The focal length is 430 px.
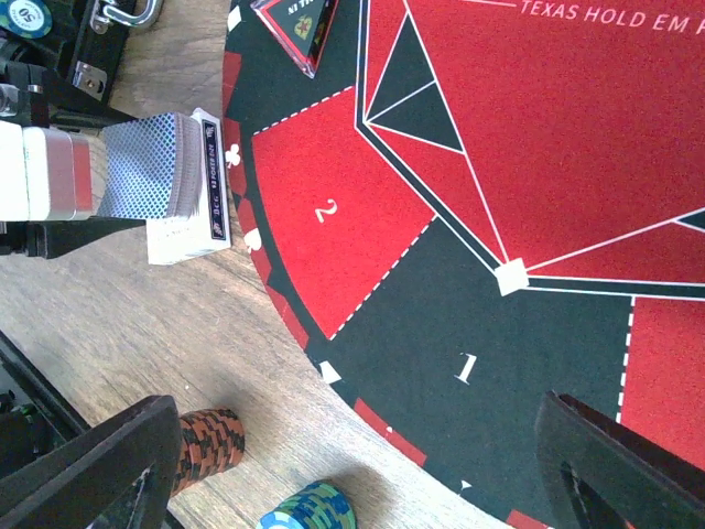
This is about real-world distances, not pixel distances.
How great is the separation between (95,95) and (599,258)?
0.388 metres

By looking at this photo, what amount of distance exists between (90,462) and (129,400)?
1.026ft

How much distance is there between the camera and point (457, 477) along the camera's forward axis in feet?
0.637

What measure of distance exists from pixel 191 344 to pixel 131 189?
0.111 metres

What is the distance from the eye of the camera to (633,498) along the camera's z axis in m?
0.063

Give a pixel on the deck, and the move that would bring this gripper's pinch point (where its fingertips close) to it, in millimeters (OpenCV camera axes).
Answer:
(155,177), offset (-117, -86, 159)

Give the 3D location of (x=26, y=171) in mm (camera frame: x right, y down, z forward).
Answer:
(-142, -41, 187)

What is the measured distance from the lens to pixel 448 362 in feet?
0.651

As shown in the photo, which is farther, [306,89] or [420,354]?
[306,89]

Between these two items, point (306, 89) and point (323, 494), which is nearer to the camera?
point (323, 494)

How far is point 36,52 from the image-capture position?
1.350ft

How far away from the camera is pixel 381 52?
22.4 cm

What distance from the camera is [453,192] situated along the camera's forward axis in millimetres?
201

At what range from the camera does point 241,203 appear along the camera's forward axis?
274 millimetres

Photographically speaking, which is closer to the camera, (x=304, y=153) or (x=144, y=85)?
(x=304, y=153)

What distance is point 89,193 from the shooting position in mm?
208

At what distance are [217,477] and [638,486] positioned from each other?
0.902 feet

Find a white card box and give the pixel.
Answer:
(182,241)

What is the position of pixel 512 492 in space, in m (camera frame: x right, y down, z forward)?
(0.069, 0.097, 0.181)
